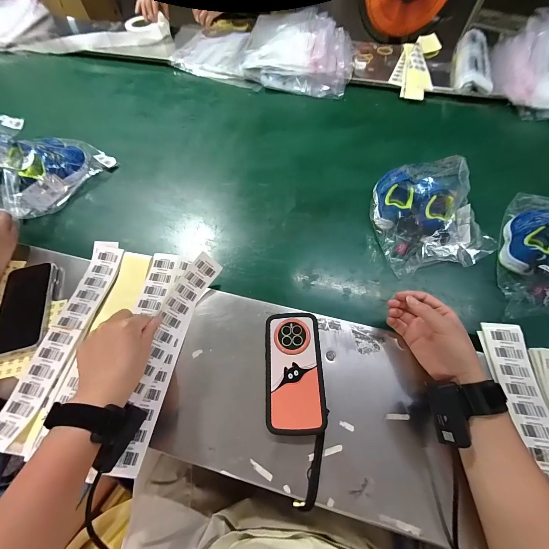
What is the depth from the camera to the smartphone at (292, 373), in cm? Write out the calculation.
Edge pixels: (294, 313), (297, 435)
Real size across the view ≈ 18.1 cm
Size in the image = √((297 - 294)² + (435 - 313)²) = 122 px
Focal length ≈ 250 px
Distance = focal length · real size / size in the image = 250 · 18.1 / 122 = 37.1 cm
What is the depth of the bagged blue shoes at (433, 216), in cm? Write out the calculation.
Edge pixels: (426, 162), (465, 267)
Real size across the view ≈ 21.7 cm
Size in the image = √((465 - 426)² + (267 - 162)²) = 112 px
Distance = focal length · real size / size in the image = 250 · 21.7 / 112 = 48.4 cm
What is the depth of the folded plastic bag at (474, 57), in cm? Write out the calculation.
Edge pixels: (474, 28), (474, 92)
Real size across the view ≈ 20.1 cm
Size in the image = 92 - 28 = 64 px
Distance = focal length · real size / size in the image = 250 · 20.1 / 64 = 78.5 cm
